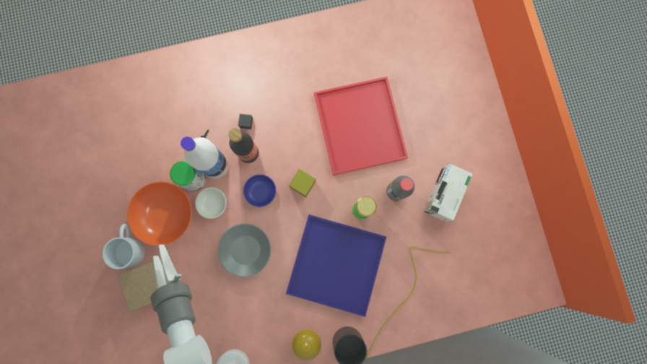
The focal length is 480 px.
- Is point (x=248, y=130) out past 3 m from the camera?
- No.
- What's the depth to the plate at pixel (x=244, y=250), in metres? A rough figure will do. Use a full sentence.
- Measured from the camera, the plate at pixel (x=244, y=250) is 1.3 m away.
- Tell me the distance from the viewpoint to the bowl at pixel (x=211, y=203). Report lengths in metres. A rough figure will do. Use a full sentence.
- The distance between the camera and the bowl at pixel (x=211, y=203) comes out to 1.3 m.
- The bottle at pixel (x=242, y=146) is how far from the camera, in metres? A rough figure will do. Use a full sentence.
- The camera sees the bottle at pixel (x=242, y=146) at a depth of 1.2 m.
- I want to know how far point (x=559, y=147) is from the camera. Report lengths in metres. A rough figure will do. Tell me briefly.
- The scene depth at point (x=559, y=147) is 1.2 m.
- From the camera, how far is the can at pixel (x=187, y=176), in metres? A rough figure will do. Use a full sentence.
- The estimated depth of the can at pixel (x=187, y=176) from the camera is 1.2 m.
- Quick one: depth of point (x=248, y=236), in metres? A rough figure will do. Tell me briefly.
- The camera sees point (x=248, y=236) at a depth of 1.3 m.
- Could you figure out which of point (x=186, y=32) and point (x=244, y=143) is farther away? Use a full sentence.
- Of point (x=186, y=32) and point (x=244, y=143), the more distant from the viewpoint is point (x=186, y=32).
